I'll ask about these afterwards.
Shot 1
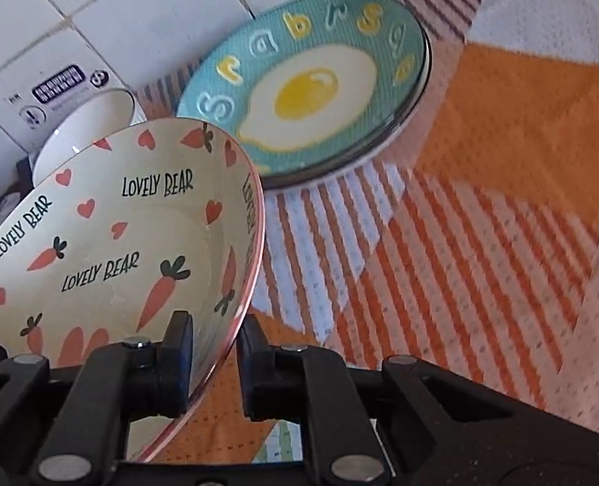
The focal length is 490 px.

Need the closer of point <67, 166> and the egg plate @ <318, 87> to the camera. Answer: point <67, 166>
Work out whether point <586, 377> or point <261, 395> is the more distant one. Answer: point <586, 377>
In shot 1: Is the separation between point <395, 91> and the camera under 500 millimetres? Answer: yes
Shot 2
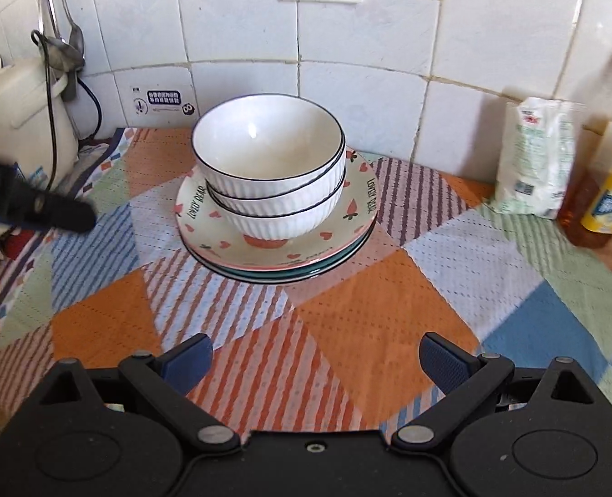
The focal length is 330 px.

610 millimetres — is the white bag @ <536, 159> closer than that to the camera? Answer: yes
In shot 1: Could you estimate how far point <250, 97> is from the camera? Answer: around 384 millimetres
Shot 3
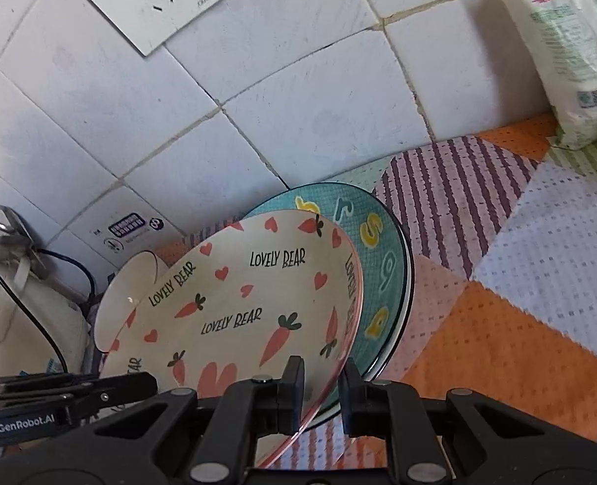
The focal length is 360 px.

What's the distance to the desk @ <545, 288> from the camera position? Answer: around 186 millimetres
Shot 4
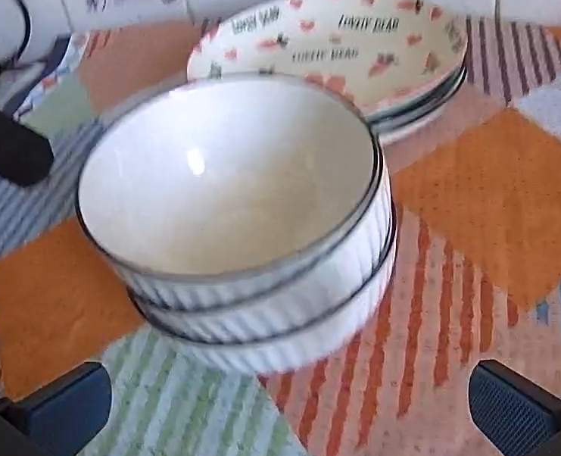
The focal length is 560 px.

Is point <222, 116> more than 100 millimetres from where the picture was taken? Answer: yes
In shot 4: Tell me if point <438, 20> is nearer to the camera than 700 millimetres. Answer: yes
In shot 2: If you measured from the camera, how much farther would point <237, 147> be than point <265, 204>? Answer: around 39 millimetres
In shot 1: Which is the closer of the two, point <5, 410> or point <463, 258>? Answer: point <5, 410>
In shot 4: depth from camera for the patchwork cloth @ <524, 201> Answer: around 304 millimetres
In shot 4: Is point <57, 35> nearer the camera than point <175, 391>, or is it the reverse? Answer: point <175, 391>
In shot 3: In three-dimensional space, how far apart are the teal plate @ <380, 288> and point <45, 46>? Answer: around 354 millimetres
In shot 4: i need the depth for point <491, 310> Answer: around 257 millimetres
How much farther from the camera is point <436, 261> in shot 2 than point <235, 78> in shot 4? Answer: 65 millimetres
